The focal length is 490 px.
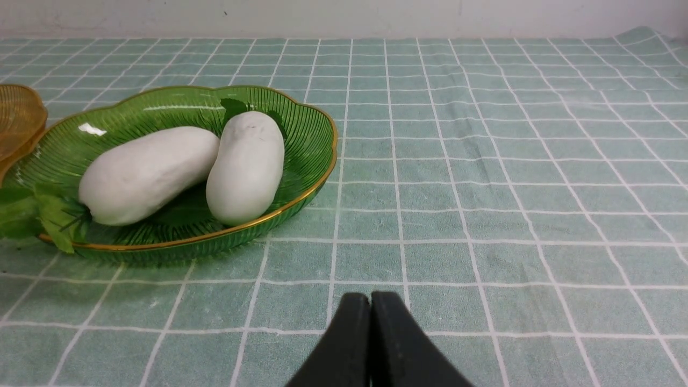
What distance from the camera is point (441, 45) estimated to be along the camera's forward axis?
2.365 feet

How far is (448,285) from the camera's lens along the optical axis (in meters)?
0.32

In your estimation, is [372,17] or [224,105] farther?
[372,17]

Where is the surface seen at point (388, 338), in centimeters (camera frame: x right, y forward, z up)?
(0.6, 9.1, -2.6)

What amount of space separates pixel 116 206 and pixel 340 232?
15.5 cm

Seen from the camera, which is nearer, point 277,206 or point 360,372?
point 360,372

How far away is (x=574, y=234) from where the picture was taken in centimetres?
35.8

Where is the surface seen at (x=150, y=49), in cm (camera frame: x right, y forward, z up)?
(-29.9, 71.6, 22.4)

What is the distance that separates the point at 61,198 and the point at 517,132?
1.315 ft

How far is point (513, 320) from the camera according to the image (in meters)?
0.29

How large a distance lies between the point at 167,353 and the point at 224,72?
0.45m

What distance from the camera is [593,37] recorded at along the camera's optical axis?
0.73 metres

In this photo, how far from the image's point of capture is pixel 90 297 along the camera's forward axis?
0.31 meters

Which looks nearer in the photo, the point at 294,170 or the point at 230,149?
the point at 230,149

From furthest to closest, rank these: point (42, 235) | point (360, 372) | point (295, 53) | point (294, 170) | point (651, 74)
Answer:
point (295, 53) > point (651, 74) > point (294, 170) > point (42, 235) > point (360, 372)

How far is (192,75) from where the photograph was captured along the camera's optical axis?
0.64 meters

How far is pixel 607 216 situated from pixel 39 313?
0.40 metres

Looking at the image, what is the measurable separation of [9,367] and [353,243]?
0.22 meters

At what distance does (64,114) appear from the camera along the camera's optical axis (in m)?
0.54

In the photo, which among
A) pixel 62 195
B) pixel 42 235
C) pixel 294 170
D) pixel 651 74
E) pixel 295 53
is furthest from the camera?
pixel 295 53

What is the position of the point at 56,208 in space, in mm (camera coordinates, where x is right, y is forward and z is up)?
(-190, 312, -4)

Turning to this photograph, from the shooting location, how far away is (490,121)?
512 millimetres

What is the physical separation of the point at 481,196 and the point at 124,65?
1.714ft
